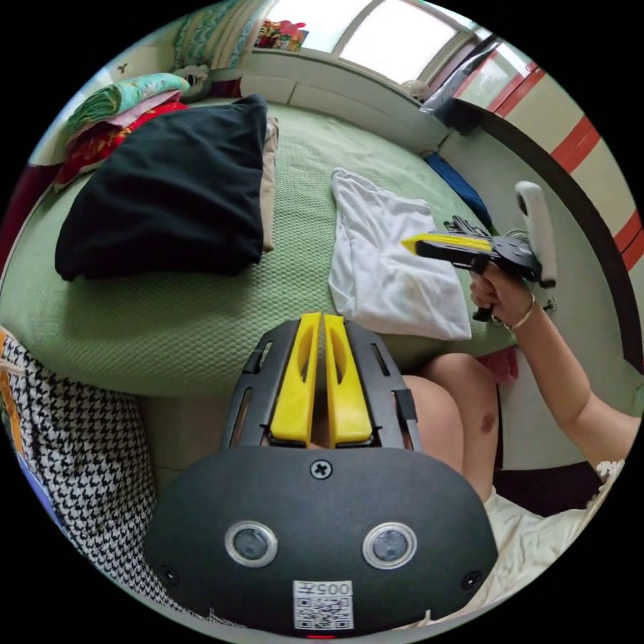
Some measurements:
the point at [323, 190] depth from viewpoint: 32.3 centimetres
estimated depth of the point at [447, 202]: 64.3 centimetres
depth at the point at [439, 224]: 45.2 centimetres
